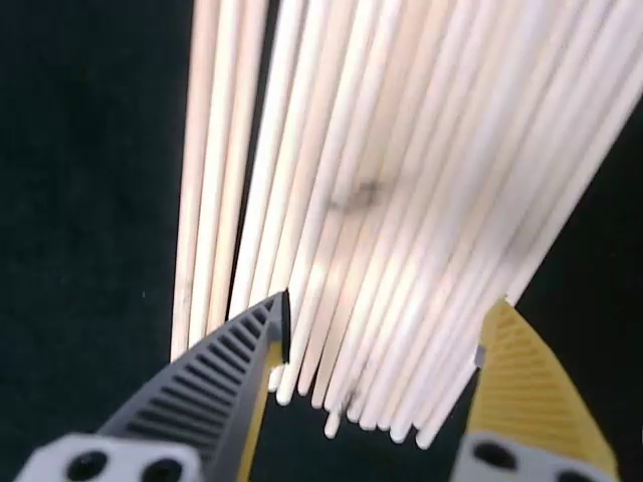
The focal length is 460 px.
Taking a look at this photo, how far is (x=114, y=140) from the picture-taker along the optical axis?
125 mm

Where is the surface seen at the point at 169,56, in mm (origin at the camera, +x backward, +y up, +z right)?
(-116, 45, -36)

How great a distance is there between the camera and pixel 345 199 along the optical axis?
0.416 feet

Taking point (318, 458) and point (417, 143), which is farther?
point (318, 458)

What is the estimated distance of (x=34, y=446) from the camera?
17.9cm

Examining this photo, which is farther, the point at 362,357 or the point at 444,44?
the point at 362,357

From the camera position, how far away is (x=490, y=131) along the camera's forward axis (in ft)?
0.386

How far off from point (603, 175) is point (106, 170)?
0.455 feet

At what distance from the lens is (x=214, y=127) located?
120 mm

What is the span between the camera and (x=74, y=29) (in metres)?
0.113

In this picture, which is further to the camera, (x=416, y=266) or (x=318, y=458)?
(x=318, y=458)

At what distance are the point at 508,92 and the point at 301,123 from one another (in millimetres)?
52

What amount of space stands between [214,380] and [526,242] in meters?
0.095

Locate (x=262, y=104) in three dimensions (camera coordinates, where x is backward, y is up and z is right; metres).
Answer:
(-0.118, 0.034, -0.012)

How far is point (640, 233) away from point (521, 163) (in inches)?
1.88

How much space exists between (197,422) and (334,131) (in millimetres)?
75

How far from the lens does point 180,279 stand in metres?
0.141

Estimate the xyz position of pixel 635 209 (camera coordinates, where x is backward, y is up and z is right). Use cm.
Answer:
(-13.2, 0.8, 9.4)

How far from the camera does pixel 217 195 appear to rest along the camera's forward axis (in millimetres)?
129

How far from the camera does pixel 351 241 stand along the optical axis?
0.133 meters

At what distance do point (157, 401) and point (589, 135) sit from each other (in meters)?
0.121
